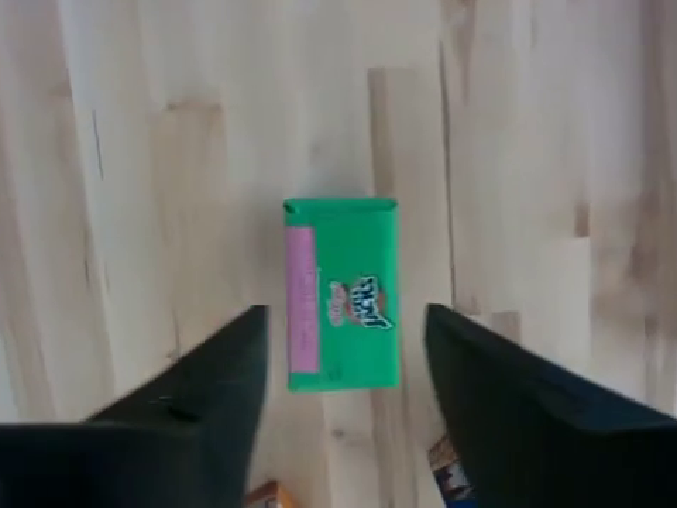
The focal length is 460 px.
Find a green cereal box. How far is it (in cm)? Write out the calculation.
Position in the image: (340, 230)
Edge pixels: (341, 200), (344, 389)
Size in pixels = √((344 − 341)² + (389 − 200)²) = 189 px
Physical size ≈ 7.0 cm
Depth = focal length × physical size ÷ size in pixels = 460 × 7.0 ÷ 189 = 17.0 cm
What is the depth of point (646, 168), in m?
0.278
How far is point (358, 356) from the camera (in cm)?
17.0
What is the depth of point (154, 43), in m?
0.271
